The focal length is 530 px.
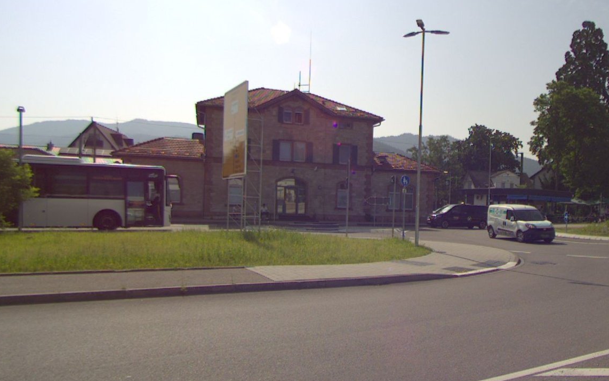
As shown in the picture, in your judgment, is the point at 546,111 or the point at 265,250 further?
the point at 546,111

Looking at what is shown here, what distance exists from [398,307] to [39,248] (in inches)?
355

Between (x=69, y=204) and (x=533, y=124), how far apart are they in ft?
182

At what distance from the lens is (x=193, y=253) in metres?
13.2

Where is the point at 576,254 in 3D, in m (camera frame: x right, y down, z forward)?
(9.32, 2.08, 16.91)

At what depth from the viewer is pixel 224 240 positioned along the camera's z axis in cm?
1637

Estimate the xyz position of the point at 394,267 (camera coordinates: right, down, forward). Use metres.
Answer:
(2.25, 1.83, 12.84)

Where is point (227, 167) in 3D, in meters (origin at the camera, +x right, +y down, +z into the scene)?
(-3.07, -0.90, 22.36)

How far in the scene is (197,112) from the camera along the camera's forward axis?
4879 cm

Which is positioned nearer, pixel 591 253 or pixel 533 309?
pixel 533 309

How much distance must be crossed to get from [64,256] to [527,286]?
386 inches

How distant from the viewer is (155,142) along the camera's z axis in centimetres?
4343

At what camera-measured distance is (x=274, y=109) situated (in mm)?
44003

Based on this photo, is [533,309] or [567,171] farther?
[567,171]

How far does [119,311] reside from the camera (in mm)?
8036

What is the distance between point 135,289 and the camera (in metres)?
9.84

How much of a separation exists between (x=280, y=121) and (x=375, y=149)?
378 inches

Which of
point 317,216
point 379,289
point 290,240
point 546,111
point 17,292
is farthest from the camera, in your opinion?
point 546,111

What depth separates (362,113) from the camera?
147 ft

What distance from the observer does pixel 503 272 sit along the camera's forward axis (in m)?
12.6

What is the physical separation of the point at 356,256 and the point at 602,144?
56757 millimetres

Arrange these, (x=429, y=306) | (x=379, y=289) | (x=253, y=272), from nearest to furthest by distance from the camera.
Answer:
(x=429, y=306)
(x=379, y=289)
(x=253, y=272)

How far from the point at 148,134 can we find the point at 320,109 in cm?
1393
